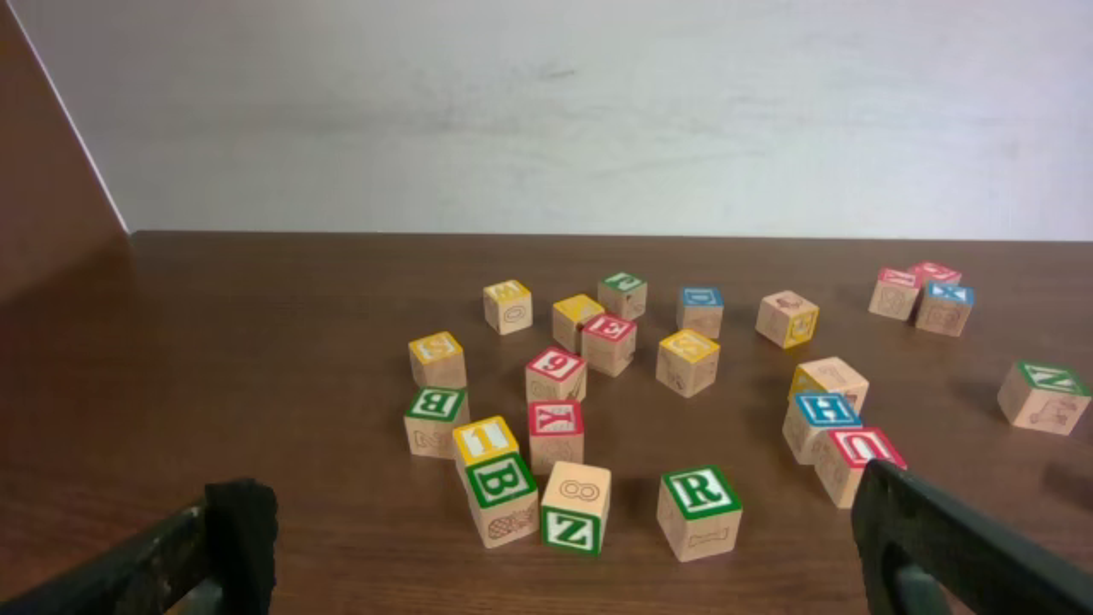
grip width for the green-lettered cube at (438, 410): 34 mm.
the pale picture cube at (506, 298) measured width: 38 mm.
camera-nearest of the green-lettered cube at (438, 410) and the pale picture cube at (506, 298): The green-lettered cube.
